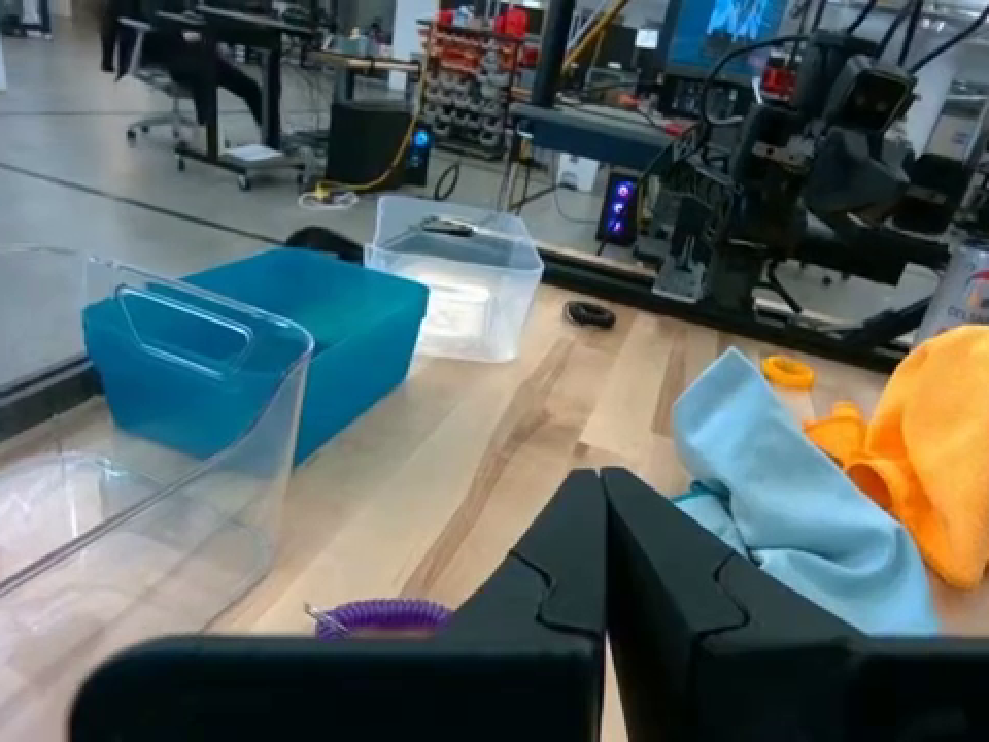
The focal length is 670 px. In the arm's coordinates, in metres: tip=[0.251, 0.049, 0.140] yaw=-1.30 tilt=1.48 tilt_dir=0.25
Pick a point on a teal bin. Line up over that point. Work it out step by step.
Teal bin: pixel (293, 287)
Going straight down, the gripper lands: below the picture
Error right in the picture ≈ -0.175 m
Error up in the picture ≈ 0.389 m
Picture right, in the arm's axes = (cos(yaw), sin(yaw)) = (cos(-1.30), sin(-1.30)) = (0.267, -0.964)
Picture up, in the arm's axes = (-sin(yaw), cos(yaw)) = (0.964, 0.267)
Move = error right · picture right + error up · picture up = -0.175 · (0.267, -0.964) + 0.389 · (0.964, 0.267) = (0.328, 0.273) m
Target = tip + move = (0.251, 0.049) + (0.328, 0.273) = (0.579, 0.322) m
Length of the move = √(0.328² + 0.273²) = 0.427 m
Already lined up (within 0.02 m)? 0.427 ≥ 0.02, so no
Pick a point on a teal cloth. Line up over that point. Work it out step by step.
Teal cloth: pixel (773, 497)
Going straight down, the gripper lands: below the picture
Error right in the picture ≈ 0.131 m
Error up in the picture ≈ 0.188 m
Picture right, in the arm's axes = (cos(yaw), sin(yaw)) = (cos(-1.30), sin(-1.30)) = (0.267, -0.964)
Picture up, in the arm's axes = (-sin(yaw), cos(yaw)) = (0.964, 0.267)
Move = error right · picture right + error up · picture up = 0.131 · (0.267, -0.964) + 0.188 · (0.964, 0.267) = (0.216, -0.076) m
Target = tip + move = (0.251, 0.049) + (0.216, -0.076) = (0.467, -0.027) m
Length of the move = √(0.216² + (-0.076)²) = 0.229 m
Already lined up (within 0.02 m)? 0.229 ≥ 0.02, so no
